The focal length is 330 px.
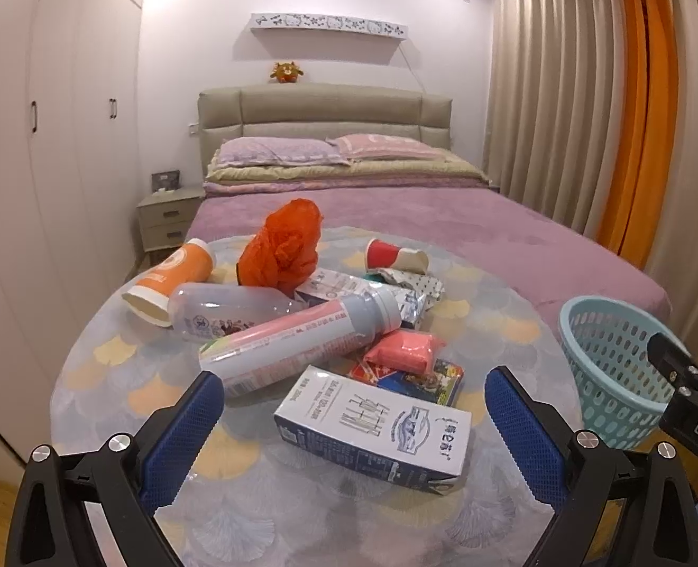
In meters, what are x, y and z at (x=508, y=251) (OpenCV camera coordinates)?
(0.553, -0.112, 1.031)

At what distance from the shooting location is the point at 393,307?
271 millimetres

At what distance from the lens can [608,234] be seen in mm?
1559

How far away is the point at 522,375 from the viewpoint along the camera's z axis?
0.918 feet

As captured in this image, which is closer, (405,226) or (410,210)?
(405,226)

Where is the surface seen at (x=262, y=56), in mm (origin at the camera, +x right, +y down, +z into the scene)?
(-638, -1637, 1881)

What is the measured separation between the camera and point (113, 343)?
0.295 meters

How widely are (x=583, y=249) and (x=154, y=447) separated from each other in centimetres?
150.3

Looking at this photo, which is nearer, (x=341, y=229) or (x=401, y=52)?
(x=341, y=229)

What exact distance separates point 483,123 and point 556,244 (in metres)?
1.968

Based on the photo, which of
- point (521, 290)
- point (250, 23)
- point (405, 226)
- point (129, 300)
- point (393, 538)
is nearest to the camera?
point (393, 538)

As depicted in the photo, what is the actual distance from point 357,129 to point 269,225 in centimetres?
211.2

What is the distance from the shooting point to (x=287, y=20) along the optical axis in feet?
5.611

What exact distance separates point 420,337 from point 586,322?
392mm

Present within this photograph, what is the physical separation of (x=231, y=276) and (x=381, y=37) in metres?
2.518

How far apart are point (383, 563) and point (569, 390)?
0.236m

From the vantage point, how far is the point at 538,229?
4.226ft

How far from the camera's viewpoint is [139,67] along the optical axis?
162.4 cm

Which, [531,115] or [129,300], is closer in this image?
[129,300]

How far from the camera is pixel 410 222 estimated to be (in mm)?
1224

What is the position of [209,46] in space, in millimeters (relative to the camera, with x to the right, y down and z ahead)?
(-1015, -1706, 1726)

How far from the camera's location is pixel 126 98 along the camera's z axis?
152.9 centimetres

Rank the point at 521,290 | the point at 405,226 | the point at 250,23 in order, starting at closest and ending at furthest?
the point at 521,290, the point at 405,226, the point at 250,23
